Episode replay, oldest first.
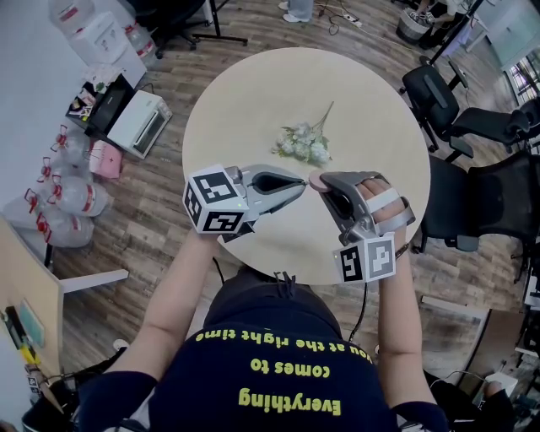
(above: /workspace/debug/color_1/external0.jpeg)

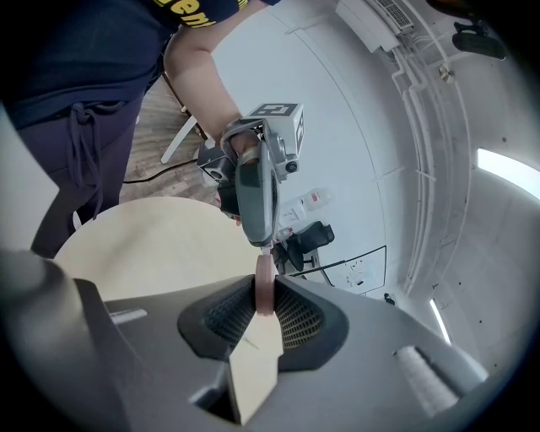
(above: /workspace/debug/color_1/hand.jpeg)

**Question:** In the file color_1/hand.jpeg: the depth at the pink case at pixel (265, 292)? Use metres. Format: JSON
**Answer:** {"answer_m": 0.084}

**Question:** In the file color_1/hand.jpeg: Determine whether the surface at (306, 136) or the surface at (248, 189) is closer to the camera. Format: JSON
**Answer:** {"answer": "surface at (248, 189)"}

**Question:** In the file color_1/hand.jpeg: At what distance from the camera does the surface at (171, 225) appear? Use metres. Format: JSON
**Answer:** {"answer_m": 0.337}

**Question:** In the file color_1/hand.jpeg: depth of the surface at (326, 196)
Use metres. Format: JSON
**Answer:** {"answer_m": 1.712}

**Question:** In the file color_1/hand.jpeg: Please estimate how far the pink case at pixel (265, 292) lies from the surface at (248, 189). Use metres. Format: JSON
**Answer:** {"answer_m": 0.086}

